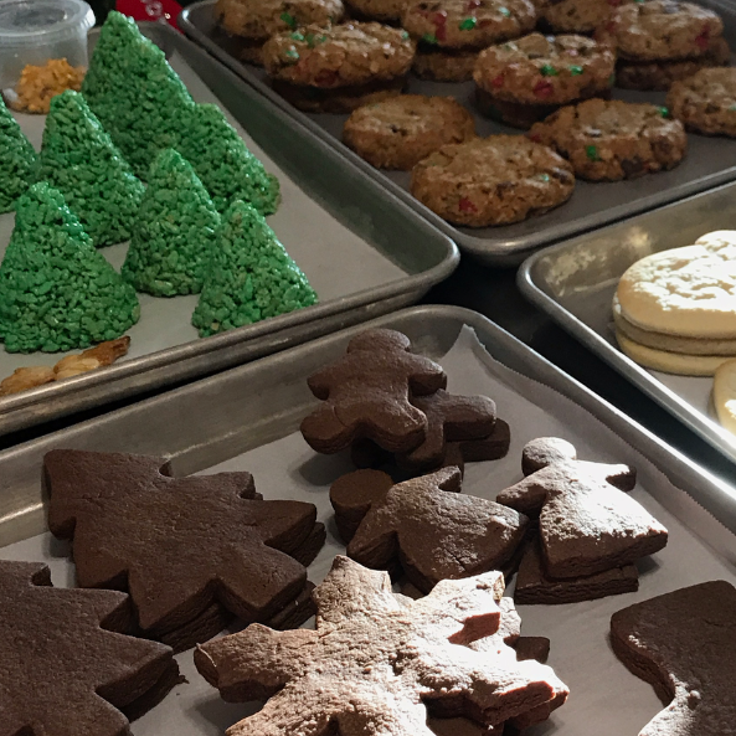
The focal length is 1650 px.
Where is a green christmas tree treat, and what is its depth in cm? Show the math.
Location: (56, 283)
Edge pixels: (29, 189), (73, 348)
Span in the image = √((73 - 29)² + (348 - 189)²) = 165 px
True span ≈ 7.2 cm
Distance = focal length · true span / span in the image = 1650 · 7.2 / 165 = 72.0 cm
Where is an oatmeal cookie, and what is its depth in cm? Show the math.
Location: (493, 181)
Edge pixels: (412, 185), (574, 178)
Span in the image = √((574 - 412)² + (185 - 178)²) = 162 px
True span ≈ 7.9 cm
Distance = focal length · true span / span in the image = 1650 · 7.9 / 162 = 80.5 cm
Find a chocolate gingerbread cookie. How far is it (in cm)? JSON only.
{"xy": [698, 686], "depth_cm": 55.5}
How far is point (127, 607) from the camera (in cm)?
57.2
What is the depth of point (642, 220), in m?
0.759
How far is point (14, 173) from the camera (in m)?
0.805
